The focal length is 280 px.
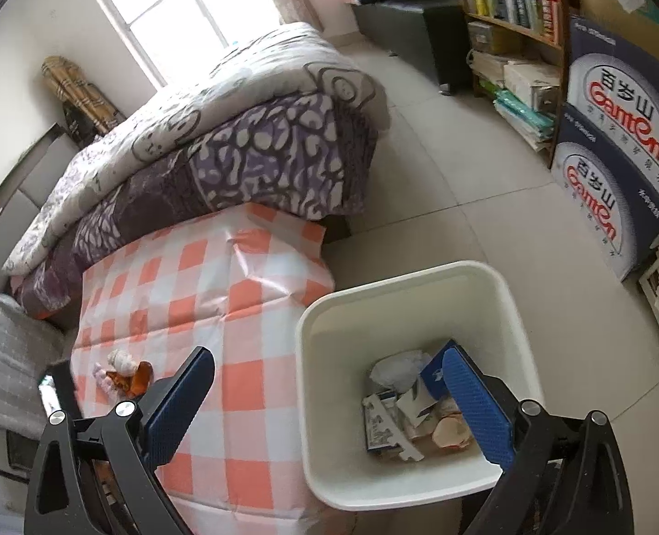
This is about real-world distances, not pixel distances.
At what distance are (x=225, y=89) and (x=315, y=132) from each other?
8.76 inches

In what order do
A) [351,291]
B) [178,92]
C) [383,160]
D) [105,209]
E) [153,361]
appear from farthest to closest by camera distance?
1. [178,92]
2. [383,160]
3. [105,209]
4. [153,361]
5. [351,291]

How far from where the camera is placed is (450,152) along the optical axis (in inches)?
29.06

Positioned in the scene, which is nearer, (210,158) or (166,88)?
(210,158)

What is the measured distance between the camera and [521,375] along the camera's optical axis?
0.205 m

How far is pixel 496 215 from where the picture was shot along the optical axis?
1.899 feet

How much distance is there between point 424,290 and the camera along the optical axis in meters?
0.292

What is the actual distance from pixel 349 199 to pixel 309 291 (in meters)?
0.223

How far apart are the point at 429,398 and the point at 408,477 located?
0.145 meters

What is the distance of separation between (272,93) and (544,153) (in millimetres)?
770

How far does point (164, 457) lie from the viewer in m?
0.060

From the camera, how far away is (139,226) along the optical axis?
1.715ft

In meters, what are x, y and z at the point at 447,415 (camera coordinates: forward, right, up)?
(0.356, 0.177, -0.221)

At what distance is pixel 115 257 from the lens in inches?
21.49

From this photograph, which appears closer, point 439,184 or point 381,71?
point 439,184

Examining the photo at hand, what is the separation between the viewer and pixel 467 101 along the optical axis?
86.2 cm

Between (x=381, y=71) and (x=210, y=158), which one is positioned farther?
(x=381, y=71)

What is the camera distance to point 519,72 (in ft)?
1.628

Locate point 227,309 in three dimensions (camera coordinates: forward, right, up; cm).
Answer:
(34.5, -13.2, -5.4)

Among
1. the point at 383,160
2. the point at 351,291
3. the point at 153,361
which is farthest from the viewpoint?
the point at 383,160

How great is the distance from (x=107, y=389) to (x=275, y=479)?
0.353 metres

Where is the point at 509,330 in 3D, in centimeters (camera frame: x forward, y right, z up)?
(23.0, 17.6, -6.1)

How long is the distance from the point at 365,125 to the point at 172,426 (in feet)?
1.783
